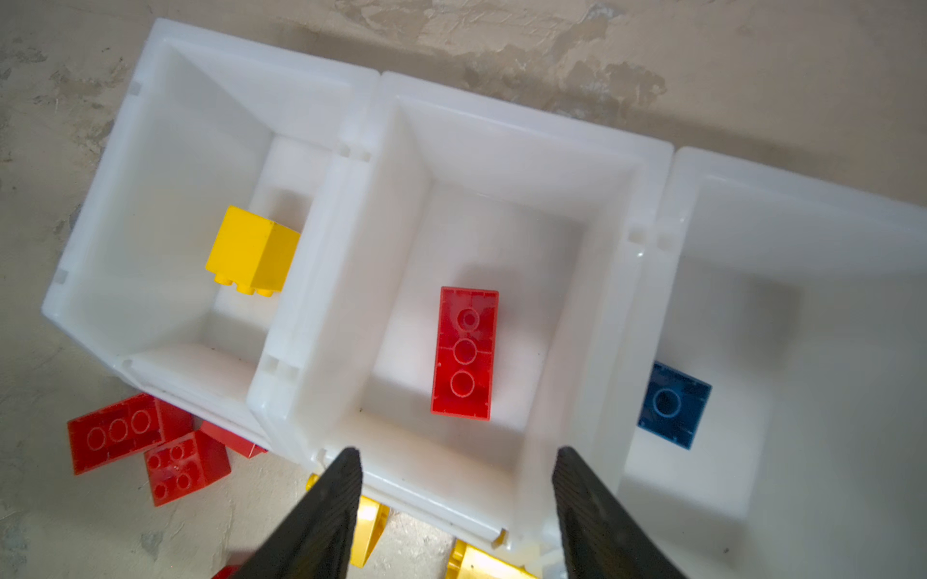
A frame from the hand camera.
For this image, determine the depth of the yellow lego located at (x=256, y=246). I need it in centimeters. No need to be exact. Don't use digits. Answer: nineteen centimetres
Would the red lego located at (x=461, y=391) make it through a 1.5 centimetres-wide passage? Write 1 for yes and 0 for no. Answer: 0
